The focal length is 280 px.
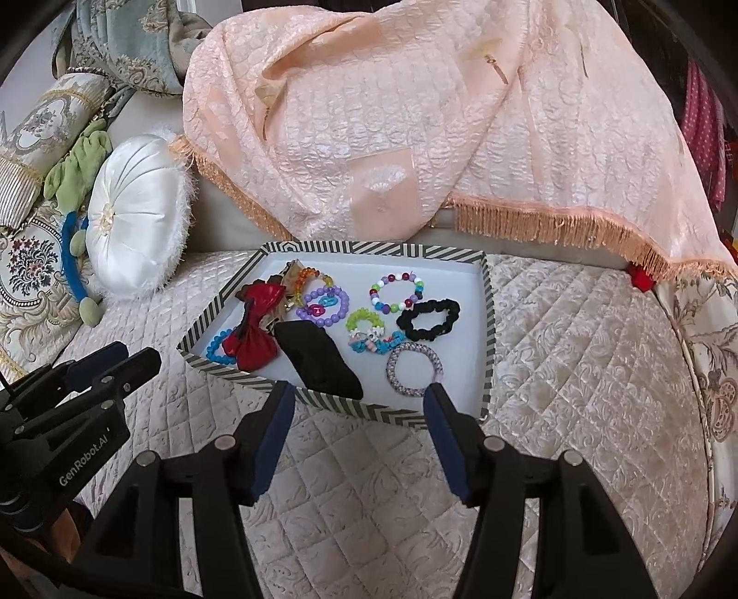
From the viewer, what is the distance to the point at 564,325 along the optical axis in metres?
0.265

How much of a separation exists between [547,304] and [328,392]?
27.9 centimetres

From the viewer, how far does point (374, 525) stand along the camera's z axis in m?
0.166

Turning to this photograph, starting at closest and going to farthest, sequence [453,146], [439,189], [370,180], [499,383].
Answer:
1. [499,383]
2. [453,146]
3. [439,189]
4. [370,180]

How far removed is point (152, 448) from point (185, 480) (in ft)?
0.857

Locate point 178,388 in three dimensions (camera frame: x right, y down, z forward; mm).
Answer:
(-217, 90, 287)

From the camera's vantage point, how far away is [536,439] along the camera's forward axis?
0.189m

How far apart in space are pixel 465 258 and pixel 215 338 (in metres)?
0.335

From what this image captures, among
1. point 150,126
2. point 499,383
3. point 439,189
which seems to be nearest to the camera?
point 499,383

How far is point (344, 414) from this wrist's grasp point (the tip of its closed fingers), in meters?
0.125

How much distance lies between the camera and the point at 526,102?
234mm

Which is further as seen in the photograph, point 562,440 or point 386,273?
point 386,273

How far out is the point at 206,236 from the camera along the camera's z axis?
570 millimetres

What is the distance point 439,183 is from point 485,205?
69 mm

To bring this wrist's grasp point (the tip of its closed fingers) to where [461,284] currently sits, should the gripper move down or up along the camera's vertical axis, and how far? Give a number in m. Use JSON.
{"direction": "up", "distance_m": 0.076}

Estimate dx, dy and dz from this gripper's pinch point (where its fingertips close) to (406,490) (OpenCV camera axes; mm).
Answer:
(37, 98, 55)

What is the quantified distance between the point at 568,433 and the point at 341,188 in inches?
16.32

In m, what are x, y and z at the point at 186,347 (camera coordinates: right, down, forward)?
(-0.206, 0.039, 0.296)

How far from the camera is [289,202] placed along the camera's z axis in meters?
0.398

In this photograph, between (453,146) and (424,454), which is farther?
(453,146)

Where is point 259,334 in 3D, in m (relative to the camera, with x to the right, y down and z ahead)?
(-0.107, 0.022, 0.298)

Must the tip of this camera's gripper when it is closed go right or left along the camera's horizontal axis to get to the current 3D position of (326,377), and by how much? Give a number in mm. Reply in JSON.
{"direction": "left", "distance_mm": 25}

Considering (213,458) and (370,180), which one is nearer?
(213,458)

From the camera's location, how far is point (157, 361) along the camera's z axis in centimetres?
14.5

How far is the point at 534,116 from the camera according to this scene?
0.783ft

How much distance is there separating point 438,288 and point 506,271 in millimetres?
110

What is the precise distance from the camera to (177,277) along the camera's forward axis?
49.7cm
